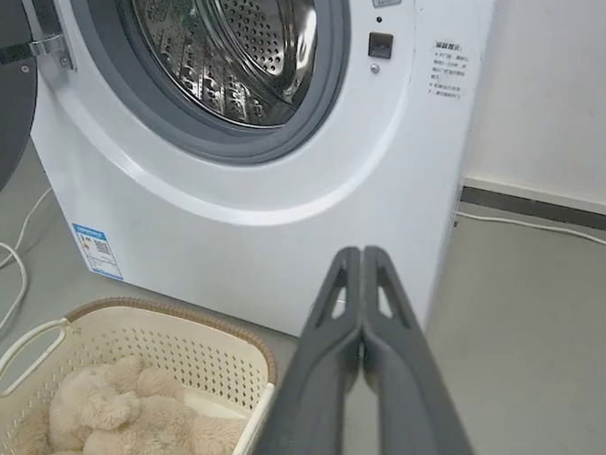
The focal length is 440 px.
**Depth of the point at (x=7, y=330) from the viewer? Give it in centimetres. No need to be exact.**
78

**Between the point at (x=578, y=201) and the point at (x=96, y=31), which is nearer the lens?**
point at (x=96, y=31)

**How far does the point at (x=174, y=236) lie from the point of view of this shot? Give it in centimetres. No need to be exact.**
67

